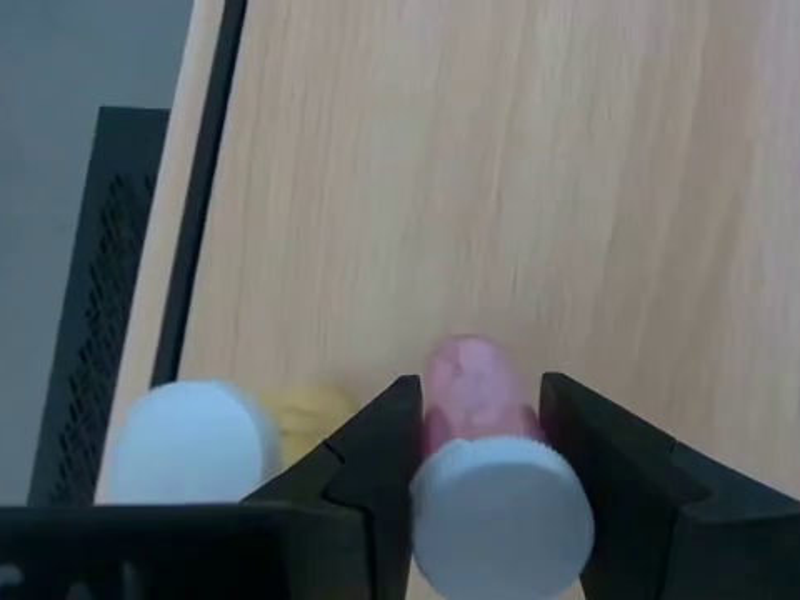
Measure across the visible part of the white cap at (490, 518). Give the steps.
Actual size ≈ 2.6 cm
Edge pixels: (414, 518), (592, 518)
Apparent size = 592 - 414 = 178 px
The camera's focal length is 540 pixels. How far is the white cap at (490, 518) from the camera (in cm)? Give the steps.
Depth = focal length * actual size / apparent size = 540 * 2.6 / 178 = 7.9 cm
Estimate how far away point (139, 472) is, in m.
0.082
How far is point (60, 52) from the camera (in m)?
1.222
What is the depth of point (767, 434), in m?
0.131
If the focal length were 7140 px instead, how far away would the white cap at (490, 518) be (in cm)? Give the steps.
Depth = focal length * actual size / apparent size = 7140 * 2.6 / 178 = 104.3 cm
